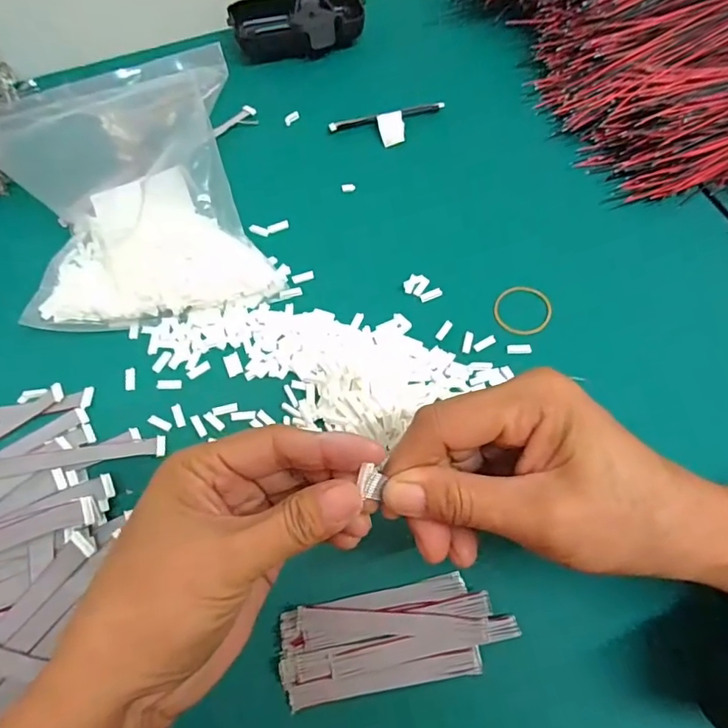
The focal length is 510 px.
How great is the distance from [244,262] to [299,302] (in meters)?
0.043

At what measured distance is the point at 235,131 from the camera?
1.310ft

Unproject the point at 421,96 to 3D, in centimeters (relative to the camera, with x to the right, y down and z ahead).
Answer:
(4.6, -21.2, 40.6)

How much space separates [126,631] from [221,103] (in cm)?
38.7

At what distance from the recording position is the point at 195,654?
17.1 cm

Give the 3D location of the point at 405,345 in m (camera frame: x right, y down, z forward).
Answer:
(0.025, -0.011, 0.309)

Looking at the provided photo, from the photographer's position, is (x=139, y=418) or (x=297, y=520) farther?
(x=139, y=418)

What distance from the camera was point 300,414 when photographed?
11.48 inches

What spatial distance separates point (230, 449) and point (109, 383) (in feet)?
0.471

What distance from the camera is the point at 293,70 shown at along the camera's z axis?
16.54 inches

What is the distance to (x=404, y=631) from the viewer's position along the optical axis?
236 mm

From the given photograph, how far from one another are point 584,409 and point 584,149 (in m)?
0.277

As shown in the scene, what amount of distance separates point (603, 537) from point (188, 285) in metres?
0.258

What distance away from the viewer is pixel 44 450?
0.277 metres

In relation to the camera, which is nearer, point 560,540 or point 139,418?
point 560,540

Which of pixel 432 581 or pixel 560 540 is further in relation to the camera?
pixel 432 581

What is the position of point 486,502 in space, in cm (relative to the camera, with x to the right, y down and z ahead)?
(4.3, 4.9, 18.1)

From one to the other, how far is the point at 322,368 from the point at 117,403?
0.121 m

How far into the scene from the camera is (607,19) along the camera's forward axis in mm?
373

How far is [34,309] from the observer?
0.310 m

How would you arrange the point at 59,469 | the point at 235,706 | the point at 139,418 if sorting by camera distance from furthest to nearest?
the point at 139,418 → the point at 59,469 → the point at 235,706

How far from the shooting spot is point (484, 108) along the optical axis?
1.313 feet

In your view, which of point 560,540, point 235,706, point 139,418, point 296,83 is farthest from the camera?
point 296,83
